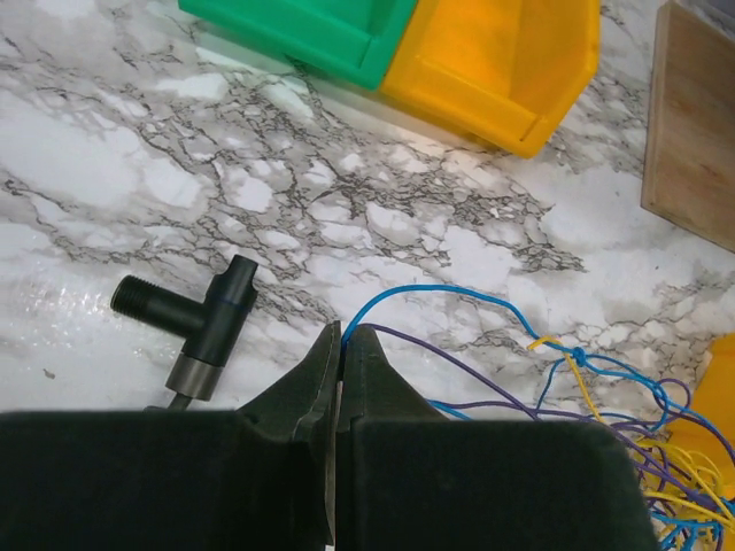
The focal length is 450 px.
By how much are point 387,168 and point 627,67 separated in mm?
278

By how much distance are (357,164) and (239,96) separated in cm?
8.4

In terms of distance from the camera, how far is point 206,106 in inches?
10.52

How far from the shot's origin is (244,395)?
0.248 m

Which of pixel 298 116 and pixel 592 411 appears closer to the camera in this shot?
pixel 298 116

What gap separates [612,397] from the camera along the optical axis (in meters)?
0.340

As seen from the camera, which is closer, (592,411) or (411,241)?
(411,241)

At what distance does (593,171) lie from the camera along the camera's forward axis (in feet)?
1.221

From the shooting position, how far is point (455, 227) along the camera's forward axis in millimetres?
315

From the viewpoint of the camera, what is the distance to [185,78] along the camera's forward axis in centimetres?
26.5

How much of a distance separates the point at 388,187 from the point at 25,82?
21.0cm

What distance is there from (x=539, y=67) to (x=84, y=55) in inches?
11.46

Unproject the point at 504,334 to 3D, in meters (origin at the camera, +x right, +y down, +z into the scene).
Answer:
(0.094, 0.038, 0.315)

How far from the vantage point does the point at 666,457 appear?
0.333m

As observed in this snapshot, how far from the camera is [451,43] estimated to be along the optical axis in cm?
33.7

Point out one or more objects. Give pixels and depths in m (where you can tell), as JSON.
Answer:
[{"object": "purple strand", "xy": [461, 365]}, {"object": "knot", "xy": [579, 357], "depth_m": 0.331}, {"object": "black T-fitting", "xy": [195, 321], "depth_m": 0.227}]

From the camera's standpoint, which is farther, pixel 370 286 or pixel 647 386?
pixel 647 386

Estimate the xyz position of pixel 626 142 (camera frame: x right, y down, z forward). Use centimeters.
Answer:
(22.6, -12.2, 39.3)
